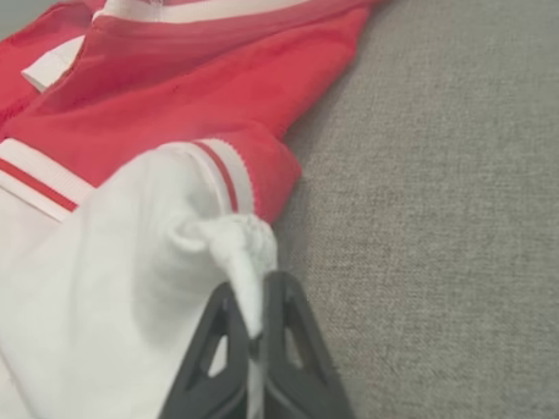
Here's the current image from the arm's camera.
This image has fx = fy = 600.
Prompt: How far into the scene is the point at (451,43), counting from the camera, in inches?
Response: 8.8

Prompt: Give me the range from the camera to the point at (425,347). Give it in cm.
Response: 14.2

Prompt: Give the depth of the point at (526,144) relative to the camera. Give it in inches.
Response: 7.0

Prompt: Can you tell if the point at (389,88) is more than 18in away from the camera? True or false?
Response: False

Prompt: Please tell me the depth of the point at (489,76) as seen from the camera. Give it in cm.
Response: 20.3

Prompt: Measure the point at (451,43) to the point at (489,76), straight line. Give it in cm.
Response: 2.8

